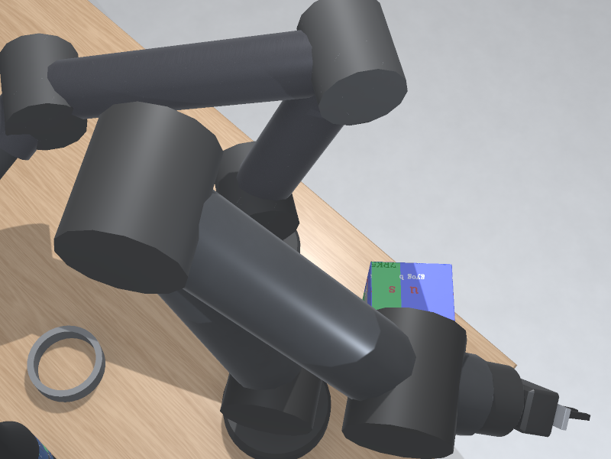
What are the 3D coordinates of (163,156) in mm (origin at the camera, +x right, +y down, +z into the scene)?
(-102, -52, 639)

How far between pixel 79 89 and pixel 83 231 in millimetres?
364

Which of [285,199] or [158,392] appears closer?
[285,199]

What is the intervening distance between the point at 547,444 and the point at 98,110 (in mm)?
1193

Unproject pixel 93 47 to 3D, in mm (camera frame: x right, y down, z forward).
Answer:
(-322, -276, 1355)

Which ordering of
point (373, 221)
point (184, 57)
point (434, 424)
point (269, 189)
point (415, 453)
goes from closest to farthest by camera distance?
point (434, 424), point (415, 453), point (184, 57), point (269, 189), point (373, 221)

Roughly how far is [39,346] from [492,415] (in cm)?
58.1

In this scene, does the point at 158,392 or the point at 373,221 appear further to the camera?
the point at 373,221

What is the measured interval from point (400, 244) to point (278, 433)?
39.36 inches

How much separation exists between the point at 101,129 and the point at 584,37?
1.818 m

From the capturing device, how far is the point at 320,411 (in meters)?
1.071

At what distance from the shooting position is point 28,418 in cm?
109.3

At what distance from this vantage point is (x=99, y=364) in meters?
1.102

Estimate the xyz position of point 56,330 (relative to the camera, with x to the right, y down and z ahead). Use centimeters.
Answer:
(-31.3, 12.6, 112.1)

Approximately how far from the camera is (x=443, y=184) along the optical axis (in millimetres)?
2011

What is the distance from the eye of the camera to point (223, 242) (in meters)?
0.670

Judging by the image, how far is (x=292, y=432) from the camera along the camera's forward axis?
0.973 meters

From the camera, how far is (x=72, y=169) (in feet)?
4.121

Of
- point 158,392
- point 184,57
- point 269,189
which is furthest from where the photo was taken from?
point 158,392

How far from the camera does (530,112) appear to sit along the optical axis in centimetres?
210.9

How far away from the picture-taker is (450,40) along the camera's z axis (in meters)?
2.201

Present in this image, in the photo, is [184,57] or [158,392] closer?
[184,57]

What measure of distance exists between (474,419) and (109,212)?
39.6cm
